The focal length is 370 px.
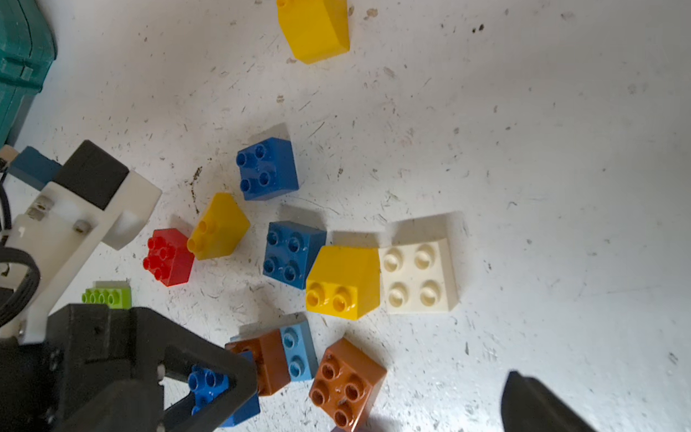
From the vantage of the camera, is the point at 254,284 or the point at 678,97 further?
the point at 254,284

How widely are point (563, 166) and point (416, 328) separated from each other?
10.4cm

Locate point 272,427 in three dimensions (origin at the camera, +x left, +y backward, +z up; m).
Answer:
(0.051, -0.258, -0.133)

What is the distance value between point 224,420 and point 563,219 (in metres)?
0.192

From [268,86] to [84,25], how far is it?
272 millimetres

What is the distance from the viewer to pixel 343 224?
0.754 feet

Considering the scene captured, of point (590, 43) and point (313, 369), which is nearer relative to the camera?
point (590, 43)

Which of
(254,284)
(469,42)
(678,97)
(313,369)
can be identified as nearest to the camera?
(678,97)

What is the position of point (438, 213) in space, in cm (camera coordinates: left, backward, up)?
(-4.8, -20.4, 0.2)

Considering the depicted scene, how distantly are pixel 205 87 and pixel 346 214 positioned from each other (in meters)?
0.156

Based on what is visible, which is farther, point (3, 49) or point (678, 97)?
point (3, 49)

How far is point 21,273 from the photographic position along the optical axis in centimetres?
16.8

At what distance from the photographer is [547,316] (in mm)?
182

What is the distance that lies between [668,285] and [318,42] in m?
0.196

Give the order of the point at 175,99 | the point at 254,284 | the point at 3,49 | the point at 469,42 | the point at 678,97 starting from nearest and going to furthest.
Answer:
the point at 678,97
the point at 469,42
the point at 254,284
the point at 175,99
the point at 3,49

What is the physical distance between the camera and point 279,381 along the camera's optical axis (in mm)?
231

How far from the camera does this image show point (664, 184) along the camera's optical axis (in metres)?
0.162

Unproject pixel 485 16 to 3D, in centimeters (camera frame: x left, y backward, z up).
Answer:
(-7.0, -19.0, 9.5)

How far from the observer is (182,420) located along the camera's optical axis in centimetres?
19.9

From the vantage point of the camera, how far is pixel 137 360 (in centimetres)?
16.6

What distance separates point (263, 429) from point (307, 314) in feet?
0.284

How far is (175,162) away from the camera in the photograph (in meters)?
0.300

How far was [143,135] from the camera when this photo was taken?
1.048ft
